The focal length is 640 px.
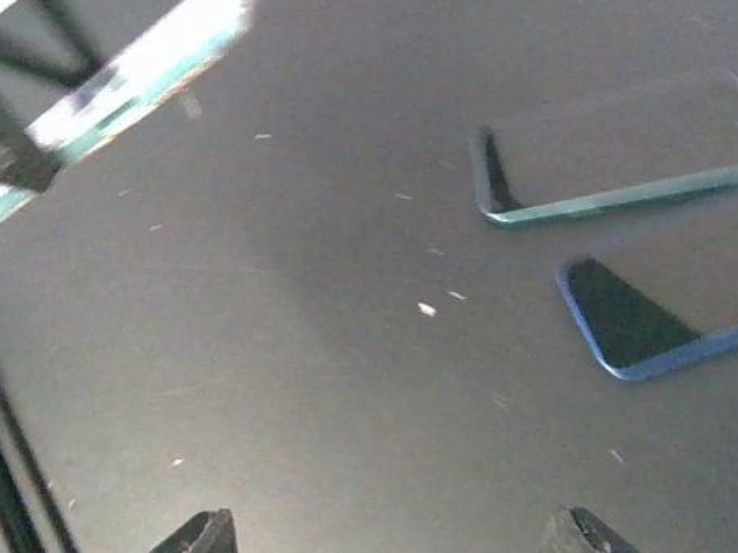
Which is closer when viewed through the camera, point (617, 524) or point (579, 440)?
point (617, 524)

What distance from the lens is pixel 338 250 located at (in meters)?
0.391

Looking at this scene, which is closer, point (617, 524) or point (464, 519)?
point (617, 524)

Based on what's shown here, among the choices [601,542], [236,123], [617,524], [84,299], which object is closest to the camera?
[601,542]

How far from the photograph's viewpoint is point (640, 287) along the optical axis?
0.314m

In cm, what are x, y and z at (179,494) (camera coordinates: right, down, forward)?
(-10.3, 11.8, 34.1)

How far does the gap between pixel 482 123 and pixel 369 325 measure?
0.490 feet

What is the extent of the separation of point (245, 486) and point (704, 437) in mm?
224

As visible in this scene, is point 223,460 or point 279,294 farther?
point 279,294

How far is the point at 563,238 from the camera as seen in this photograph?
348 mm

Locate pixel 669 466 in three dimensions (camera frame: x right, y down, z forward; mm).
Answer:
(132, 84, 275)

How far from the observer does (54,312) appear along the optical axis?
440mm

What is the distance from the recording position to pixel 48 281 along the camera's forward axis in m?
0.457

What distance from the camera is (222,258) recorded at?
417mm

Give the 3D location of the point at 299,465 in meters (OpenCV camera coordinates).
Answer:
(-0.036, 0.098, 0.329)

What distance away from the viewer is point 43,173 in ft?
0.759

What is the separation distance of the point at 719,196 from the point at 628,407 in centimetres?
12.2

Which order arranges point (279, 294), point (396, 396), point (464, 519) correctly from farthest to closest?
1. point (279, 294)
2. point (396, 396)
3. point (464, 519)

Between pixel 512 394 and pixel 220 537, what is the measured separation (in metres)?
0.247

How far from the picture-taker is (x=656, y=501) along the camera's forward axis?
0.885 ft

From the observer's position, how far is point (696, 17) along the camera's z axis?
15.65 inches

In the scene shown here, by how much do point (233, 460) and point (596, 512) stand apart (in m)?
0.186

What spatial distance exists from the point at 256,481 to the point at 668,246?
0.242 meters
